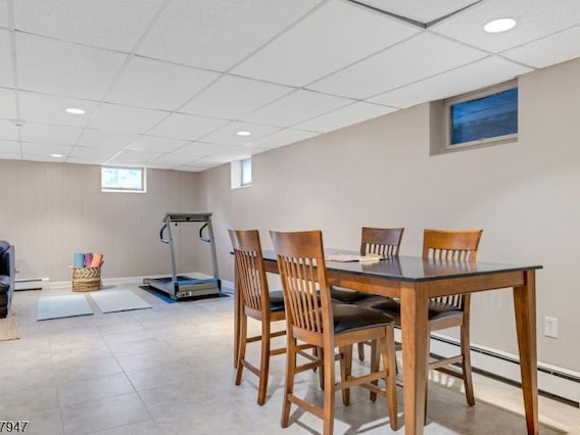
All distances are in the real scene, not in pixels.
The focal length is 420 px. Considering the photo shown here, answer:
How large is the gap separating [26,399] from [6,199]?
5361 mm

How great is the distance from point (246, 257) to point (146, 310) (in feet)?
10.4

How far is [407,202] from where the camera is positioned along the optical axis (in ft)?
12.4

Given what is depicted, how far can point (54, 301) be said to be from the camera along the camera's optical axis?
237 inches

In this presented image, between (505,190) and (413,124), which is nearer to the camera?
(505,190)

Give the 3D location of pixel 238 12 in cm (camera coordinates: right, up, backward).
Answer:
(-25, 100, -207)

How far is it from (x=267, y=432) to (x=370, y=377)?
0.62 metres

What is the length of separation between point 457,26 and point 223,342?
317 centimetres

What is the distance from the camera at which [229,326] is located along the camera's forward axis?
4.60 metres

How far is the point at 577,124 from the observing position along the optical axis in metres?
2.63

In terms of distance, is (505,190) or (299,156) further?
(299,156)

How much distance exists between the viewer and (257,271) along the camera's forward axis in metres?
2.66

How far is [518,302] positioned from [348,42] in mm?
1682

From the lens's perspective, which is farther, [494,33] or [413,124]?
[413,124]

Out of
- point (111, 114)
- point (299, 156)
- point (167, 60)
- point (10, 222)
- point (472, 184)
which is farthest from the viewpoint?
point (10, 222)

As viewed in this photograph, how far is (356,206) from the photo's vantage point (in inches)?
172

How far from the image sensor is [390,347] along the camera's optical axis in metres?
2.21

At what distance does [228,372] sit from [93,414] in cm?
97

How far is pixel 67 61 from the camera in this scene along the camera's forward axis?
2.71m

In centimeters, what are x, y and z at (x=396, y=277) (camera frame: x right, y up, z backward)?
(45, -25, -176)

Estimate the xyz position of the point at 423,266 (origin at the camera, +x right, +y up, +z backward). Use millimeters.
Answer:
(708, -257, -2231)

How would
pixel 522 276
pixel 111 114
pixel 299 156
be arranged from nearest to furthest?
1. pixel 522 276
2. pixel 111 114
3. pixel 299 156

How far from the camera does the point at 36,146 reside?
5745 mm
